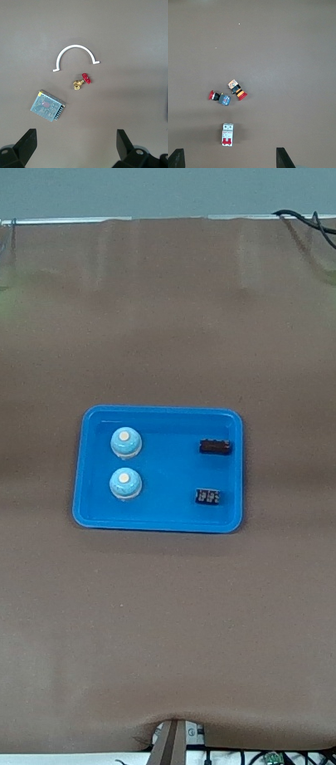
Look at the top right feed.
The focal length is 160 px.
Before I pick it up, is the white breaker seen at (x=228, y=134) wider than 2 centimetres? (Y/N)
Y.
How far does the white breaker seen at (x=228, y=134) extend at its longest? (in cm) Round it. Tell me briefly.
My estimate is 8 centimetres.
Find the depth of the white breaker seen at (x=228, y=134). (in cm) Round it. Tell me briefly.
I'd estimate 54 centimetres.
